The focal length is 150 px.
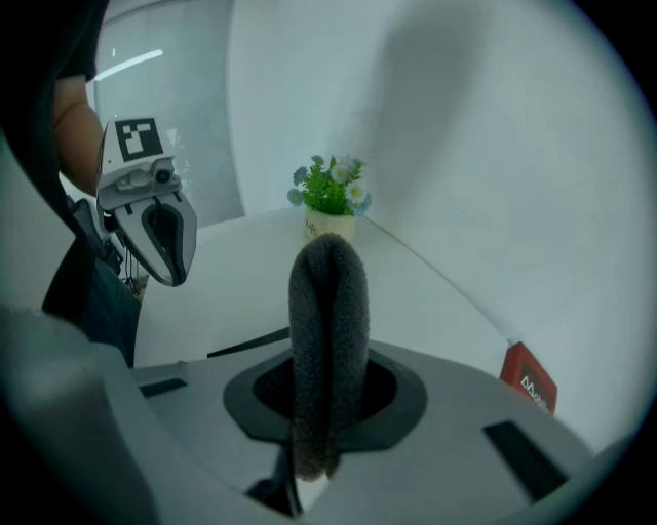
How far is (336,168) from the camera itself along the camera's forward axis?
0.257 metres

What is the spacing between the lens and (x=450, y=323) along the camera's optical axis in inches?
8.86

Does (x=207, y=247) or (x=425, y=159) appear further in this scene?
(x=207, y=247)

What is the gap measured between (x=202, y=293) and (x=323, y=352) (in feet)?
0.910

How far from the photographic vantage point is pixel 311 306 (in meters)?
0.072

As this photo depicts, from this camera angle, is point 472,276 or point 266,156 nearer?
point 472,276

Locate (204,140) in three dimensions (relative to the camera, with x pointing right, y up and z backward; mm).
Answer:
(-1100, 1048, -924)

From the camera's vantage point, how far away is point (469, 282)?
26.0 cm

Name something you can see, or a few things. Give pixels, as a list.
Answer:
- folded cloth (329, 318)

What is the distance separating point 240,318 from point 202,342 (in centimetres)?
6.9

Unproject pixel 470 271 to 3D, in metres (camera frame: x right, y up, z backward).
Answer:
(0.288, -0.022, -0.255)

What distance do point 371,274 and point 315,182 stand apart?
0.212m

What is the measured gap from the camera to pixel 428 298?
0.860ft

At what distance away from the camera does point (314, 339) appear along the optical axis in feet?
0.222

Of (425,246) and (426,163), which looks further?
(425,246)

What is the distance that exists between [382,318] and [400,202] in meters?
0.282

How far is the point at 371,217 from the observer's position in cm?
45.4

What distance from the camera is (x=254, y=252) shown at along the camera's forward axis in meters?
0.315
